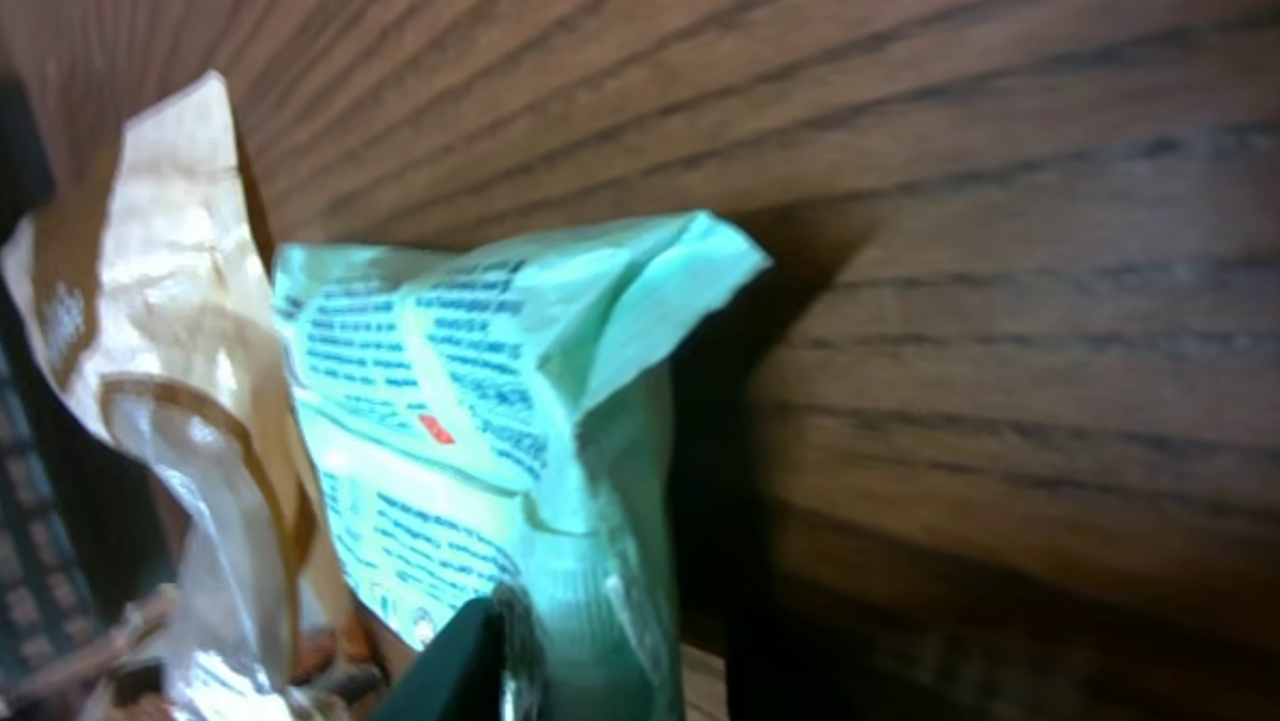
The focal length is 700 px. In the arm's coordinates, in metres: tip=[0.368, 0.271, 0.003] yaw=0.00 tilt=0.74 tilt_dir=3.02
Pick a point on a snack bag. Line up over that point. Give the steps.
Snack bag: pixel (134, 274)
Going straight down, the gripper lands at: (635, 638)
Gap right in the picture: about -0.165 m
Gap up in the picture: about 0.029 m
Picture right, in the arm's axes = (cos(yaw), sin(yaw)) = (cos(0.00), sin(0.00)) = (1.000, 0.000)
Picture up, in the arm's axes = (-sin(yaw), cos(yaw)) = (0.000, 1.000)
Move = gap right * picture right + gap up * picture up = -0.165 * (1.000, 0.000) + 0.029 * (0.000, 1.000) = (-0.165, 0.029) m
New position = tip + move = (0.368, 0.271) + (-0.165, 0.029) = (0.203, 0.300) m
Distance to move = sqrt((-0.165)^2 + 0.029^2) = 0.168 m
Lined up before the move (within 0.02 m)? 0.168 >= 0.02, so no
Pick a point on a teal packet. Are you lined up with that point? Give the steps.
Teal packet: pixel (478, 366)
Going straight down, the gripper lands at: (635, 638)
Gap right in the picture: about -0.013 m
Gap up in the picture: about 0.039 m
Picture right, in the arm's axes = (cos(yaw), sin(yaw)) = (cos(0.00), sin(0.00)) = (1.000, 0.000)
Picture up, in the arm's axes = (-sin(yaw), cos(yaw)) = (0.000, 1.000)
Move = gap right * picture right + gap up * picture up = -0.013 * (1.000, 0.000) + 0.039 * (0.000, 1.000) = (-0.013, 0.039) m
New position = tip + move = (0.368, 0.271) + (-0.013, 0.039) = (0.355, 0.310) m
Distance to move = sqrt((-0.013)^2 + 0.039^2) = 0.041 m
Lined up (within 0.02 m)? 0.041 >= 0.02, so no
